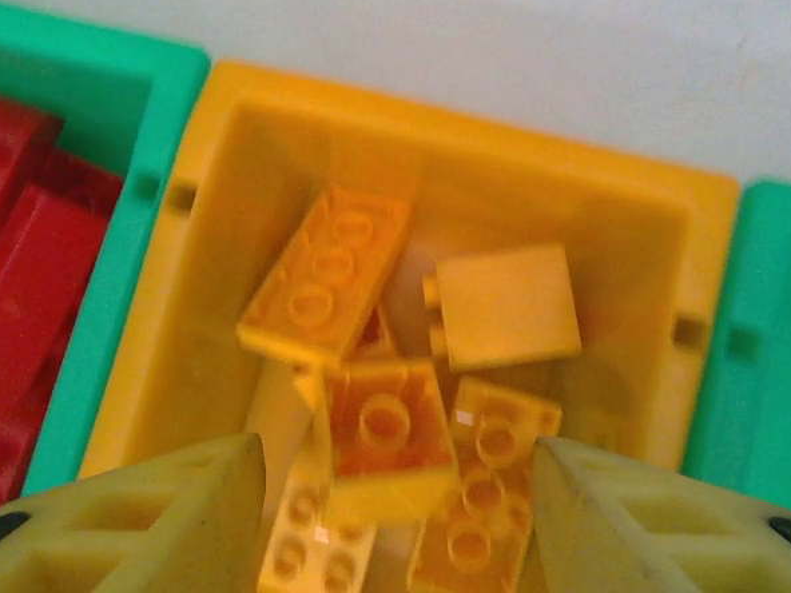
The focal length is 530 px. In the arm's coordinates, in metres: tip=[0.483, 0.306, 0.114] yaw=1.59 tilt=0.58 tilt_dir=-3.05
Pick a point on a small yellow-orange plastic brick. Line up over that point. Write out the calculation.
Small yellow-orange plastic brick: pixel (306, 315)
Going straight down, the gripper lands at: (406, 421)
Gap right in the image ≈ -0.028 m
Gap up in the image ≈ 0.028 m
Image right, in the arm's axes = (cos(yaw), sin(yaw)) = (cos(1.59), sin(1.59)) = (-0.019, 1.000)
Image up, in the arm's axes = (-sin(yaw), cos(yaw)) = (-1.000, -0.019)
Move = gap right × image right + gap up × image up = -0.028 × (-0.019, 1.000) + 0.028 × (-1.000, -0.019) = (-0.027, -0.029) m
Goal = tip + move = (0.483, 0.306) + (-0.027, -0.029) = (0.456, 0.277) m
Length of the move = √((-0.027)² + (-0.029)²) = 0.040 m
Lined up already (within 0.02 m)? 0.040 ≥ 0.02, so no
